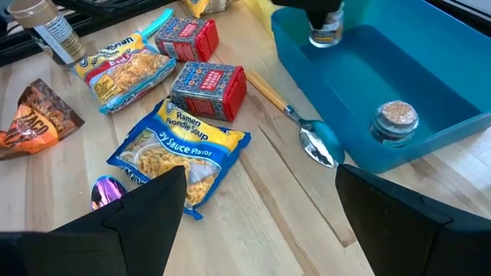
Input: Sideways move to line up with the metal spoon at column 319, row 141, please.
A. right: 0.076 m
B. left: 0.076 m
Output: A
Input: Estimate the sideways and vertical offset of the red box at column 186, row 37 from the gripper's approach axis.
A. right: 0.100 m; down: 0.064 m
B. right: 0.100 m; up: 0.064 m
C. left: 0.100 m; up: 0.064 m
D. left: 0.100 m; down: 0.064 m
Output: C
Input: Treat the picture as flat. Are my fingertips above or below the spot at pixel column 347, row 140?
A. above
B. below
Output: B
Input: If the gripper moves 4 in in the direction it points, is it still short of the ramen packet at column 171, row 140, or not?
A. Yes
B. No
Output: A
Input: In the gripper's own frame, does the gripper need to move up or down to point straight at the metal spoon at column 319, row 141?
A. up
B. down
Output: B
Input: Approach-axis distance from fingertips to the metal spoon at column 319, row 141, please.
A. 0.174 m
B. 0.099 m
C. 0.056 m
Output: A
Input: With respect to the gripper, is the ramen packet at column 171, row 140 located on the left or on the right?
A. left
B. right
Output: A
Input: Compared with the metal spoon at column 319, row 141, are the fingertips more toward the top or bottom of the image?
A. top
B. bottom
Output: B
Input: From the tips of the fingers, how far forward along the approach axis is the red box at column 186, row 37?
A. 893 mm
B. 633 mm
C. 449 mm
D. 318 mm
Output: D
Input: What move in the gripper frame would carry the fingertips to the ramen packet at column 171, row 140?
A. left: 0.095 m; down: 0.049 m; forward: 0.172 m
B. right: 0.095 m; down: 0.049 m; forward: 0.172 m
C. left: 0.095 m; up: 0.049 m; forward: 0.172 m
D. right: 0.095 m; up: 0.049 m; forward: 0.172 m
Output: A
